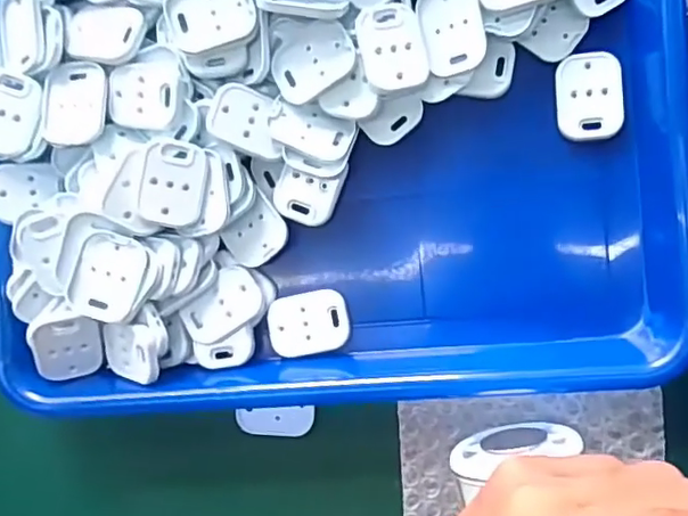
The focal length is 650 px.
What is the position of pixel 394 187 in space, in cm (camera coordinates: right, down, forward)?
(2.5, -3.4, 31.2)

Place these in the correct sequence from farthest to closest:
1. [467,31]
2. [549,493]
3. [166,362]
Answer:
[166,362]
[467,31]
[549,493]

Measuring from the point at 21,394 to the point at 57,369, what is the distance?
1.9 centimetres

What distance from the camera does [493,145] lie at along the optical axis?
306 millimetres

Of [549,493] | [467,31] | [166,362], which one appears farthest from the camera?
[166,362]

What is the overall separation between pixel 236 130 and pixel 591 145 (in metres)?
0.166

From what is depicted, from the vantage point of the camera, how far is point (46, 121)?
31.6 cm

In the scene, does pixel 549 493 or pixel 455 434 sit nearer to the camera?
pixel 549 493

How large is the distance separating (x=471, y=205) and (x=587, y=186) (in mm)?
56

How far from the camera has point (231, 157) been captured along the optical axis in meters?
0.310

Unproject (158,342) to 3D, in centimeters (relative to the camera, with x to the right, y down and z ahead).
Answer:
(-8.6, 3.9, 30.9)

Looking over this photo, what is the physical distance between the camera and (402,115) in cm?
30.3

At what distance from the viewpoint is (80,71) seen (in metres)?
0.316

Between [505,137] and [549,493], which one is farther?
[505,137]

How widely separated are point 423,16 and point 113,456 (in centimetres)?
28.8

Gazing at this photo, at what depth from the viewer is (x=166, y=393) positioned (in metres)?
0.323

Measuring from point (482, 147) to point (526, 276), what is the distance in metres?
0.069

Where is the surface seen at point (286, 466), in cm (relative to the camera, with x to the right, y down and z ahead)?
(-2.9, 10.7, 33.4)

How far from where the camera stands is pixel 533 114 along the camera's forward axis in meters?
0.298

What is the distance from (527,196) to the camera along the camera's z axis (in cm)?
31.1

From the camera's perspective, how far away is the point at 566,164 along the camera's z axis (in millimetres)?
302

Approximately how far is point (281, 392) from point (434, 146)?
0.466ft

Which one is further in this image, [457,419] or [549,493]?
[457,419]
